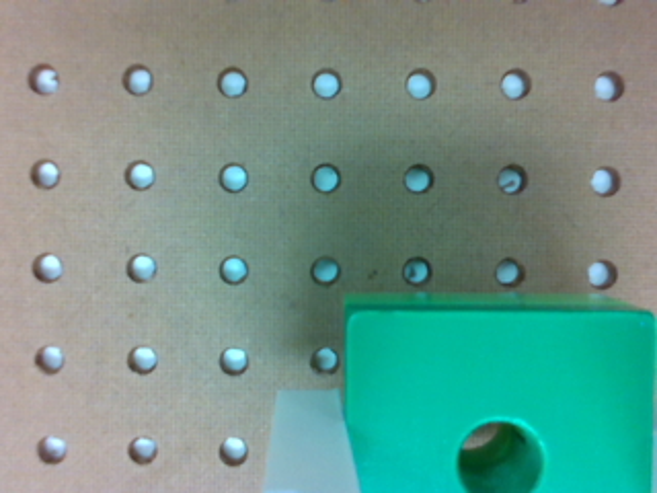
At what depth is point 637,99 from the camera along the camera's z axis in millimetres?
171

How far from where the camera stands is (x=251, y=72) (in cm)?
16.9

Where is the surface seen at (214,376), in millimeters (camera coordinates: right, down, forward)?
(-32, 36, 175)

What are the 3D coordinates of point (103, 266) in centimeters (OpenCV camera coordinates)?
(-6.2, 0.6, 17.2)

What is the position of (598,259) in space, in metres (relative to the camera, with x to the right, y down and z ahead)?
(0.073, 0.004, 0.173)

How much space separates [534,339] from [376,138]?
7.2 cm

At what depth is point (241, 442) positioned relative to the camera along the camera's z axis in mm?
177

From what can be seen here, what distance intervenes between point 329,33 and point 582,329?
9.9cm

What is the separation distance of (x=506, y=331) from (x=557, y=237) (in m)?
0.06

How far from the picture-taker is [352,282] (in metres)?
0.17

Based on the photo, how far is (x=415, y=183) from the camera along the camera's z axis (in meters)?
0.17

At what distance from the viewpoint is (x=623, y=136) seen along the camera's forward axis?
0.561 ft

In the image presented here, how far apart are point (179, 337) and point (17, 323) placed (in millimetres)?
44

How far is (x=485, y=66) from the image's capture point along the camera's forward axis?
16.9 centimetres

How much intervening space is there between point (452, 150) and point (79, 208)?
0.10m

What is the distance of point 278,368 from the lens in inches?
6.88

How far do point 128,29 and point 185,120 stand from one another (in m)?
0.03

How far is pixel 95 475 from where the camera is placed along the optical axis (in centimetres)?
17.6
